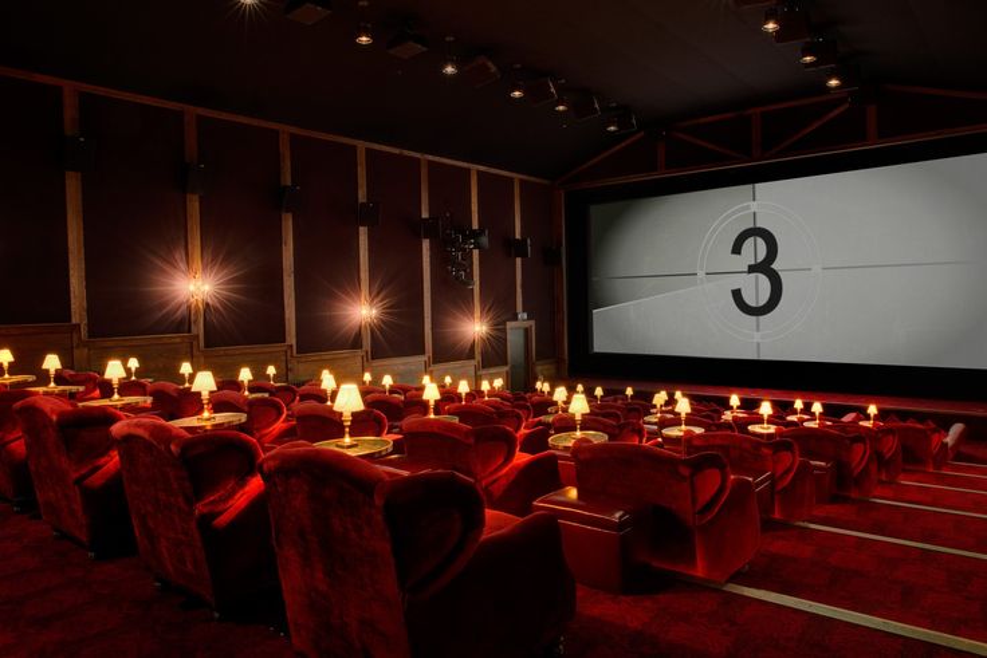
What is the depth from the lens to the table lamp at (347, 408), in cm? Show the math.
Edge pixels: (358, 386), (342, 444)
Real size parallel to the image plane: about 31.8 cm
Size in pixels = sqrt((358 - 342)^2 + (444 - 386)^2) = 60 px
Focal length: about 680 px
Distance from the camera = focal length * real size / size in pixels = 680 * 31.8 / 60 = 360.4 cm
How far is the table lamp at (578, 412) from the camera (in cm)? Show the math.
Edge pixels: (587, 398), (575, 435)
Real size parallel to the image plane: about 25.7 cm
Size in pixels = sqrt((587 - 575)^2 + (435 - 398)^2) = 39 px
Distance from the camera = focal length * real size / size in pixels = 680 * 25.7 / 39 = 448.1 cm
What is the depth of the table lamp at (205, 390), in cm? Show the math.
Edge pixels: (210, 371), (202, 417)
Real size parallel to the image plane: about 31.3 cm
Size in pixels = sqrt((210 - 202)^2 + (417 - 371)^2) = 47 px
Distance from the camera = focal length * real size / size in pixels = 680 * 31.3 / 47 = 452.9 cm
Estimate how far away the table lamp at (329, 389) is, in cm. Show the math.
Edge pixels: (322, 370), (331, 401)
Real size parallel to the image plane: about 27.5 cm
Size in pixels = sqrt((331 - 322)^2 + (401 - 370)^2) = 32 px
Distance from the camera = focal length * real size / size in pixels = 680 * 27.5 / 32 = 584.4 cm
